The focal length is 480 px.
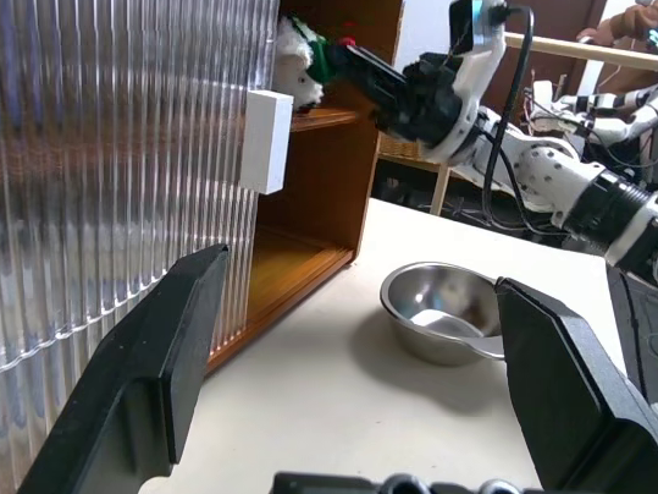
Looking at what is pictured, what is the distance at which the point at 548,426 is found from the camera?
83 millimetres

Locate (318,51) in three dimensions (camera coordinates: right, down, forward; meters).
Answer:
(-0.008, -0.142, 0.347)

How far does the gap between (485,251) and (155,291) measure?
2.087 feet

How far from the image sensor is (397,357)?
402 mm

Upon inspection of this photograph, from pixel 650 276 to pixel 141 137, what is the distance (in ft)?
1.18

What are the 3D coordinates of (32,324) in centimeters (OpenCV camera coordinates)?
(-11.6, 3.1, 18.8)

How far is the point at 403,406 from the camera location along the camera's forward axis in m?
0.35

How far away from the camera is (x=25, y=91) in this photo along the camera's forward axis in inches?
6.29

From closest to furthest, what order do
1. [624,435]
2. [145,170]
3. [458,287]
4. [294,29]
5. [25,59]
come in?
[624,435] → [25,59] → [145,170] → [294,29] → [458,287]

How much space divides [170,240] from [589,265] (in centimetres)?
60.9

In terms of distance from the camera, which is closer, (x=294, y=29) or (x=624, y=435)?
(x=624, y=435)

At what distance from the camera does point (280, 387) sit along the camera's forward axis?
350mm

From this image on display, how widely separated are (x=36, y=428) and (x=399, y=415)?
227 mm

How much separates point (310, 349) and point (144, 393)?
13.22 inches

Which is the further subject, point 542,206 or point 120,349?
point 542,206

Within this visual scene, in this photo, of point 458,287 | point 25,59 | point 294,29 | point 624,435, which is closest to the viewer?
point 624,435

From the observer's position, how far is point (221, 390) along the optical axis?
1.107 ft

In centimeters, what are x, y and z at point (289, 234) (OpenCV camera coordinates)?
(-4.6, -1.5, 56.7)

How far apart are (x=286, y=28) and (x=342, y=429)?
0.920 ft

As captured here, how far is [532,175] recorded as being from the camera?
387mm

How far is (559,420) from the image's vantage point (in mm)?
80

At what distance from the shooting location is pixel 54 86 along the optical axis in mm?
169

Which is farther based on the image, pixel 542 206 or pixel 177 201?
pixel 542 206
